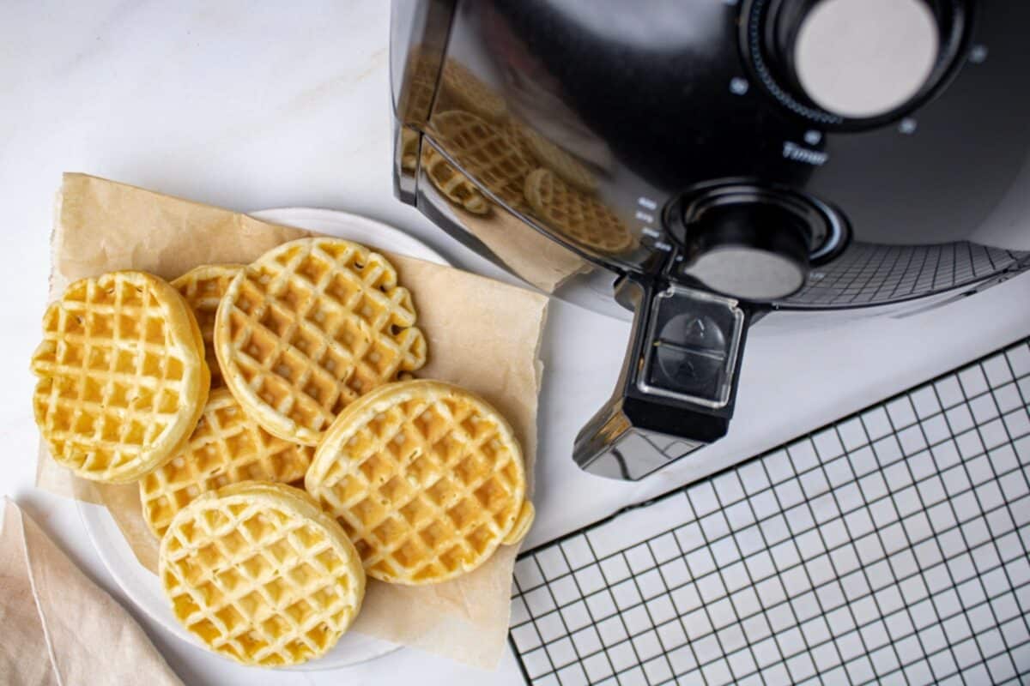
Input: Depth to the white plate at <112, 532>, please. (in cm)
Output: 70.1 cm
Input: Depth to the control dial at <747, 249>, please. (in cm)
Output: 47.1 cm
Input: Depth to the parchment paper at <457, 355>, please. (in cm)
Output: 70.5 cm
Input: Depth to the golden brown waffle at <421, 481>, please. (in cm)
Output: 68.5 cm
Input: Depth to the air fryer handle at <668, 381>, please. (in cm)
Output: 53.4 cm
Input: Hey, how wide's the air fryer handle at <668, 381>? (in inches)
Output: 1.7 in
